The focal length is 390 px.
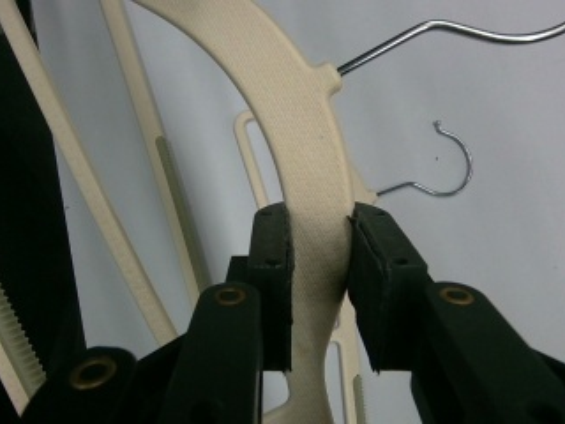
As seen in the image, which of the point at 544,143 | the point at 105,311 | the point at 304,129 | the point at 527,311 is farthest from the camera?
the point at 544,143

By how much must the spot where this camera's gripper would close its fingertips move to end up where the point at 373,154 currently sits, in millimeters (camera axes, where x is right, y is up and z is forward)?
(52, 45, 146)

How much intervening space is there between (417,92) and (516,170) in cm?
8.9

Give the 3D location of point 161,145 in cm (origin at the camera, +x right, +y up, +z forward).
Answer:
(-7.5, 4.1, 23.8)

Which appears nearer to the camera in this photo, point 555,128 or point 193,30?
point 193,30

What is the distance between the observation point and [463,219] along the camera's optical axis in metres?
0.258

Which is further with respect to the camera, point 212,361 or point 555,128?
point 555,128

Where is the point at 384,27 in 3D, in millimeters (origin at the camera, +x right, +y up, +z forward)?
(74, 134, 277)

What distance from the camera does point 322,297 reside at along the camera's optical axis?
3.42 inches

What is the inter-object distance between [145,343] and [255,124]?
0.149 metres

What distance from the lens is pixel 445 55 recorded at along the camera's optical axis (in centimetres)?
27.9

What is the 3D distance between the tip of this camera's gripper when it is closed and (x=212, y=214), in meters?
0.137

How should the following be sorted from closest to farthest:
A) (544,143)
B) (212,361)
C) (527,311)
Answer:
(212,361), (527,311), (544,143)

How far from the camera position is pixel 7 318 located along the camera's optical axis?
10.0 cm

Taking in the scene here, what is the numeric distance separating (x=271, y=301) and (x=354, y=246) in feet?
0.085

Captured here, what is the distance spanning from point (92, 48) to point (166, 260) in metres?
0.146

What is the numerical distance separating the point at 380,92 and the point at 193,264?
17.1 centimetres

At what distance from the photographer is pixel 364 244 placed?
0.258ft

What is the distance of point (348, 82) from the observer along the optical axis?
10.46 inches

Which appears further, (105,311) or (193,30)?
(105,311)

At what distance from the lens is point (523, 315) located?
0.825 feet

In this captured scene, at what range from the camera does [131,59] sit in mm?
248

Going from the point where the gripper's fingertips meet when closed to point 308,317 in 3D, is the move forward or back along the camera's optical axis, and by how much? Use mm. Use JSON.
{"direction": "back", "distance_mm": 25}

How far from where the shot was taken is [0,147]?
30.5 centimetres

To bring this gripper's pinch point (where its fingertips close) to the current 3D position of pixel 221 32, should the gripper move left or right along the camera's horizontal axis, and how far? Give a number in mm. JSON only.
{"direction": "left", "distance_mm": 24}

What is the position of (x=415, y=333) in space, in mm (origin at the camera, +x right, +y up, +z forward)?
(25, -23, 71)

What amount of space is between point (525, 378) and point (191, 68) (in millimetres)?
252
